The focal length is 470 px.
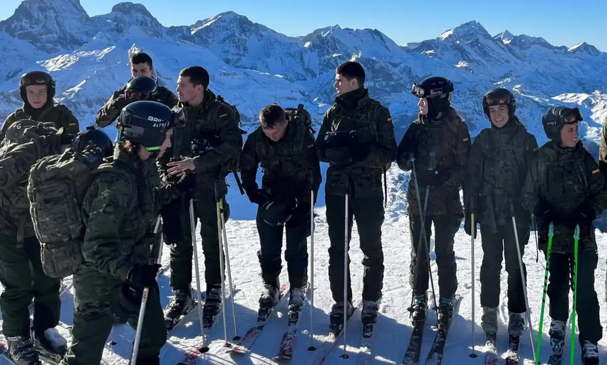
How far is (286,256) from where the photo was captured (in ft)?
21.2

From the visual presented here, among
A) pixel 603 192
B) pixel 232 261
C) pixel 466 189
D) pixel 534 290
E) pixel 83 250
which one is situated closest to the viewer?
pixel 83 250

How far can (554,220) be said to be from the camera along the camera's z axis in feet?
16.7

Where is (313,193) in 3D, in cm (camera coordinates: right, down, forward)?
(14, 14, 633)

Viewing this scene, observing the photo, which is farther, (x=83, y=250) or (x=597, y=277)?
(x=597, y=277)

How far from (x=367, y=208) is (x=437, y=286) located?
254cm

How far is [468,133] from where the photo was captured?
18.7 feet

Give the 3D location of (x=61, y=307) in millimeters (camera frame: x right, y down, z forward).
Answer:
(-3527, 1825, 6887)

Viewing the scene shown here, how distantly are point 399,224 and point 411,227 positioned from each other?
20.1 feet

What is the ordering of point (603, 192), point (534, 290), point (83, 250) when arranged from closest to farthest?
point (83, 250), point (603, 192), point (534, 290)

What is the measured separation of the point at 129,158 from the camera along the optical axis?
401cm

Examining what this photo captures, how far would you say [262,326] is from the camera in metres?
6.32

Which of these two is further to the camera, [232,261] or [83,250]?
[232,261]

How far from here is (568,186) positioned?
5094 mm

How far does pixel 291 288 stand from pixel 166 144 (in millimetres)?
3176

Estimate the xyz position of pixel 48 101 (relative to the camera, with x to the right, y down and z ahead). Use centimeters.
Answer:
(-341, -109, 630)

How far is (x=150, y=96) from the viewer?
627 cm

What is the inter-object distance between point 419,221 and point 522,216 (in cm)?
122

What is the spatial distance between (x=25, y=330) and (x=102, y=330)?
1.89m

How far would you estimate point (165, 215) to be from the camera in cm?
530

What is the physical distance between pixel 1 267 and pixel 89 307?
6.20 ft

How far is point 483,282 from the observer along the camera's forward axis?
19.4 feet

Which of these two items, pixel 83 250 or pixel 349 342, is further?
pixel 349 342
